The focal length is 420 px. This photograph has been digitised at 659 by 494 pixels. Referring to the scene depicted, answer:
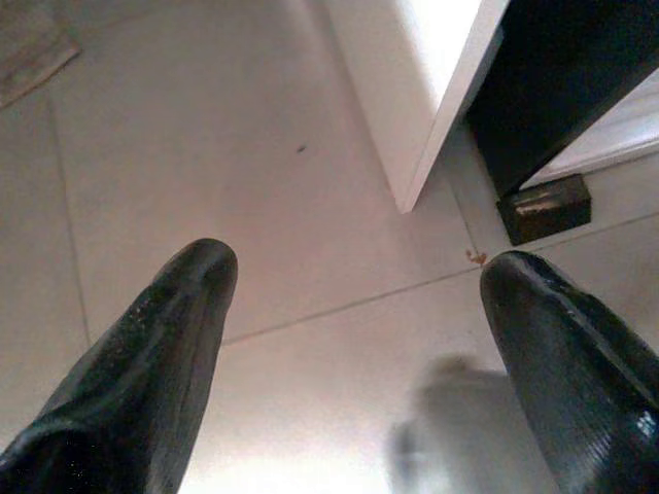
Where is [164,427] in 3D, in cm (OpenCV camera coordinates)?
(-2.5, 2.8, 6.2)

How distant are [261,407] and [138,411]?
0.568m

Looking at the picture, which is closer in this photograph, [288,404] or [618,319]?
[618,319]

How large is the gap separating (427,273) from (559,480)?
0.557 meters

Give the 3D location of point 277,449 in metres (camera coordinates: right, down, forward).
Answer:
(-0.076, 0.281, 0.569)

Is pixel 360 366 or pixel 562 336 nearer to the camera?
pixel 562 336

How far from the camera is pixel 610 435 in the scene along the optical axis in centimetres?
6.1

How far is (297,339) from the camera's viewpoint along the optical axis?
601 mm

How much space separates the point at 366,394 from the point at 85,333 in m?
0.428

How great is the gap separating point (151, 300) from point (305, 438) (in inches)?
22.09

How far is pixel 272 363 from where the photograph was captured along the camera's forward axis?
0.594 metres

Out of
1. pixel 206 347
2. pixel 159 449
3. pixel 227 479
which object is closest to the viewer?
pixel 159 449

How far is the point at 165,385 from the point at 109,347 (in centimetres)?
1.0

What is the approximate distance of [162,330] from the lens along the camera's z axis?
65mm

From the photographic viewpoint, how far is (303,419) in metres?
0.576

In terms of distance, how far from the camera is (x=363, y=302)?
61.3 centimetres

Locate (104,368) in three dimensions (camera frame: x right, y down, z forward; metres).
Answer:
(-0.032, 0.018, 0.059)

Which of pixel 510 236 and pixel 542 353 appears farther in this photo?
pixel 510 236

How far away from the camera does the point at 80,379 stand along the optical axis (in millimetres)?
58

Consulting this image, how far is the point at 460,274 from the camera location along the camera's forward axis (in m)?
0.620

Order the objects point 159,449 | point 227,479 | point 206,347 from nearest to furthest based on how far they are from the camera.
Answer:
point 159,449
point 206,347
point 227,479

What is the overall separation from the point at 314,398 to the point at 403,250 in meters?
0.250

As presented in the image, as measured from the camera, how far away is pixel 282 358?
0.595 metres
